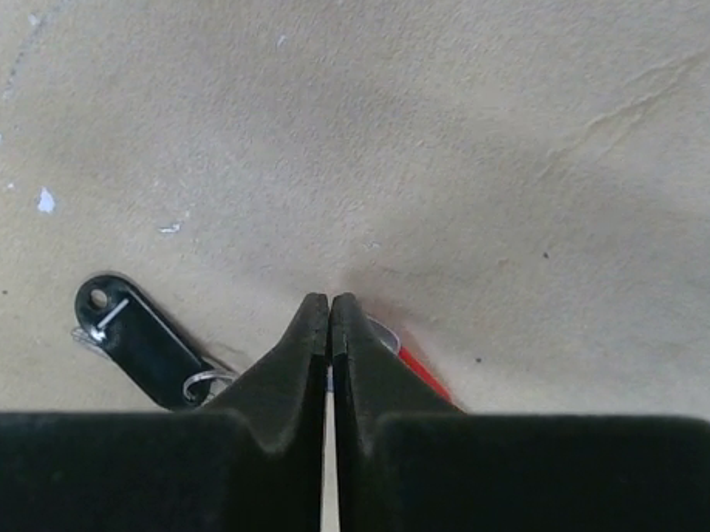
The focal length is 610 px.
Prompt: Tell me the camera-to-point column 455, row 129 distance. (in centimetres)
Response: 14.5

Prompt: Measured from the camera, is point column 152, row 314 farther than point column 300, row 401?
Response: Yes

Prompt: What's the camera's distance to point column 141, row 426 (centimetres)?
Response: 3.4

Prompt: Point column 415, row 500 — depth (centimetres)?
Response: 3.2

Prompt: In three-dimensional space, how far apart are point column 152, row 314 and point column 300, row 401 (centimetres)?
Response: 10.2

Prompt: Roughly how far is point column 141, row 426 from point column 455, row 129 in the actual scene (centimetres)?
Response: 12.4

